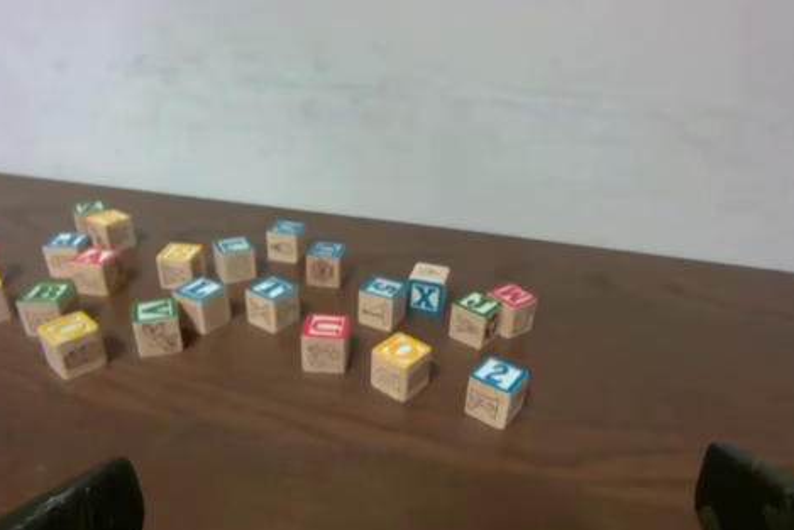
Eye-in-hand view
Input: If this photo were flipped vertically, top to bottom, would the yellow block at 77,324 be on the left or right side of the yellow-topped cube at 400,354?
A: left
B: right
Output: A: left
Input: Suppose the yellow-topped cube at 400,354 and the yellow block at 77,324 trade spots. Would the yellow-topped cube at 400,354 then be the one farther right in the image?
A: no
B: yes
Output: A: no
